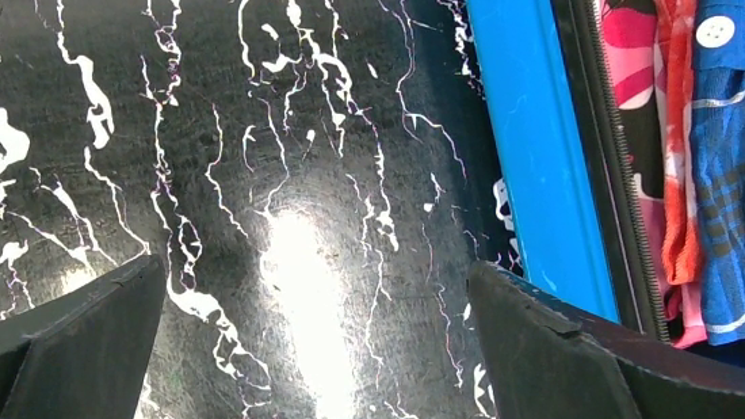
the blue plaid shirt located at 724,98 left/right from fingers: Right by 17cm.
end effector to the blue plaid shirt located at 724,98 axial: 10cm.
